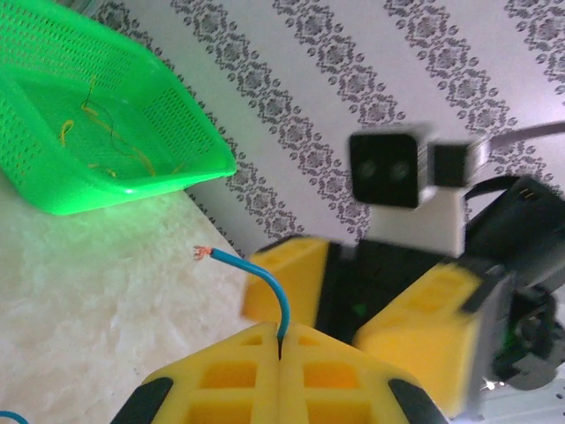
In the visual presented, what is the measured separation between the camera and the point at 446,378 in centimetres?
10.7

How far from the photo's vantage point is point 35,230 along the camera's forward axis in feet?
1.071

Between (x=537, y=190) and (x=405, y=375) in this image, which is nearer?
(x=405, y=375)

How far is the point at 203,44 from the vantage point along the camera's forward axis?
0.607m

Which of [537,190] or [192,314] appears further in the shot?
[192,314]

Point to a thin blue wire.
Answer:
[267, 280]

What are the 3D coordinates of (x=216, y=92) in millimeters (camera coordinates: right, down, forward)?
(-109, -222, 628)

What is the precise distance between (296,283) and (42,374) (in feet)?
0.740

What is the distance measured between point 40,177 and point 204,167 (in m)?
0.306

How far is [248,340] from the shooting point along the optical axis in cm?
8.1

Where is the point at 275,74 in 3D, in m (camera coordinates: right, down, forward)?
(-0.001, -0.244, 0.603)

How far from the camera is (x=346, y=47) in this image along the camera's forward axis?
0.573m

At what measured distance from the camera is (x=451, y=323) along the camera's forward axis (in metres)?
0.108

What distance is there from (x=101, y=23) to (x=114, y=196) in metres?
0.448

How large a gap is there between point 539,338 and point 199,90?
0.598m

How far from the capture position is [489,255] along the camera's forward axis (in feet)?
0.701

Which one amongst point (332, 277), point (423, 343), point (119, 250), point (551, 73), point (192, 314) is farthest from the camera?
point (551, 73)

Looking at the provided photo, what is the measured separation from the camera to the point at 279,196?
0.668 metres
